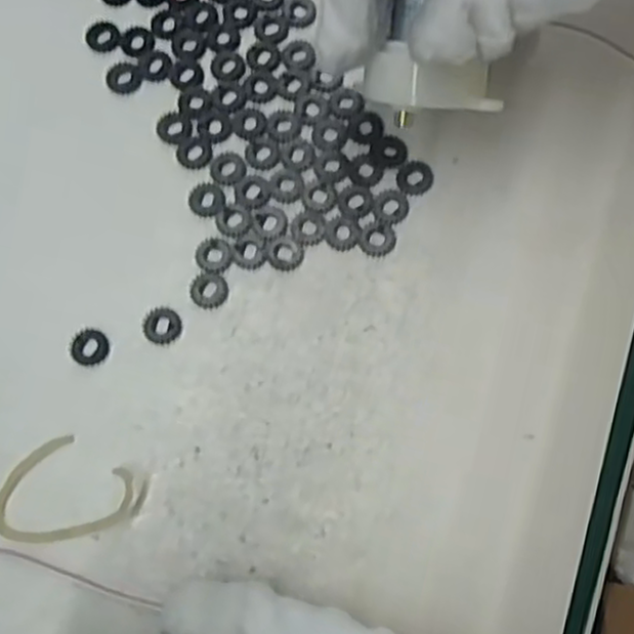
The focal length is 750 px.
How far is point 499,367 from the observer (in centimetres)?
20.6

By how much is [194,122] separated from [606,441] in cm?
15.2

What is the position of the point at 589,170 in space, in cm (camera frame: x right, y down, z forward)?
(8.2, -4.4, 22.1)

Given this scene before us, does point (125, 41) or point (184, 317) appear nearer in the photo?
point (184, 317)

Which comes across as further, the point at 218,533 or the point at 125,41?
the point at 125,41

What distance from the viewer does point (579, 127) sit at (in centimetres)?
22.2

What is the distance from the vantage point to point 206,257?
0.22m

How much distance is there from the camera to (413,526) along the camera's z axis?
194mm

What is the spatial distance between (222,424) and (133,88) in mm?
108

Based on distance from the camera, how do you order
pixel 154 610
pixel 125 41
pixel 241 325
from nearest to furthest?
pixel 154 610
pixel 241 325
pixel 125 41

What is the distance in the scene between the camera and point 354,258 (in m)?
0.22

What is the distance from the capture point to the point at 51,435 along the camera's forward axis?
0.687 feet

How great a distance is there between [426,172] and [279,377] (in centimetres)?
7.4

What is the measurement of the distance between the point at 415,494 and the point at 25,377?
11.3cm

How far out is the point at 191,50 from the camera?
0.24 metres

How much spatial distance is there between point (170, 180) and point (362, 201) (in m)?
0.06

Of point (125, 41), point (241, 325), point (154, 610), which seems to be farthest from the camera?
point (125, 41)

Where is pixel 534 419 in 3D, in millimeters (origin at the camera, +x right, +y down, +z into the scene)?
(60, 28, 202)

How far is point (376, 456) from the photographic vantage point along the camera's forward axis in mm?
199

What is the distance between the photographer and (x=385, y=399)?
0.20 meters

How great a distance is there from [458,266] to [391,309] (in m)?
0.02

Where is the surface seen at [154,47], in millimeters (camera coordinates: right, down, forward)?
(-50, -84, 238)

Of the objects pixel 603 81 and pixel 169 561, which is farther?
pixel 603 81
